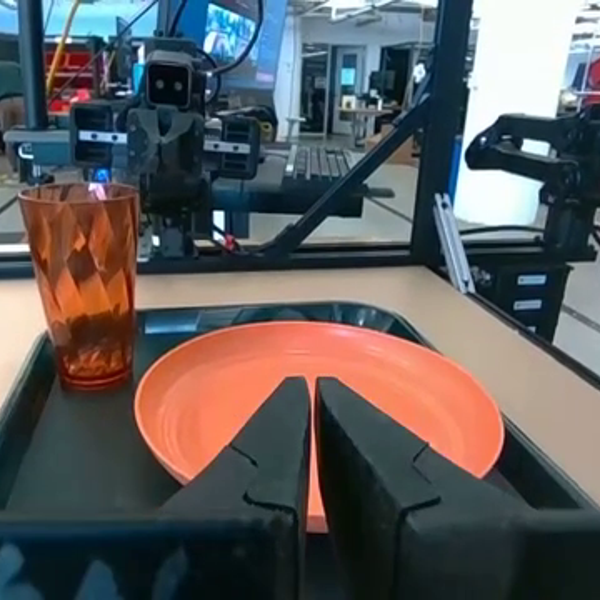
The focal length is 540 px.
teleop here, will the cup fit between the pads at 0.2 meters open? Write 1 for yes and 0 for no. 1
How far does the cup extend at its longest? I'd say 0.163 meters.
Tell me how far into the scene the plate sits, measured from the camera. About 0.414 meters.
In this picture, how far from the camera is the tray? Depth: 0.354 meters.
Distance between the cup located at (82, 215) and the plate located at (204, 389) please Roughly 0.155 meters in a straight line.
